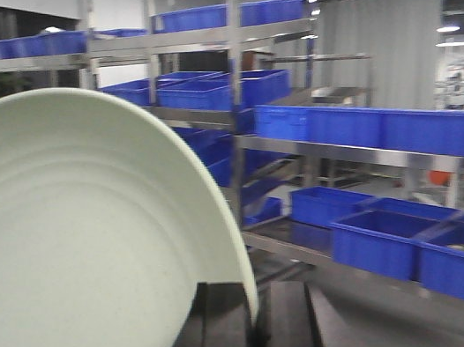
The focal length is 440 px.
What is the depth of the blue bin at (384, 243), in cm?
180.7
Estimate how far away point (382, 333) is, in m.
2.24
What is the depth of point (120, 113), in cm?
15.4
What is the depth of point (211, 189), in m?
0.14
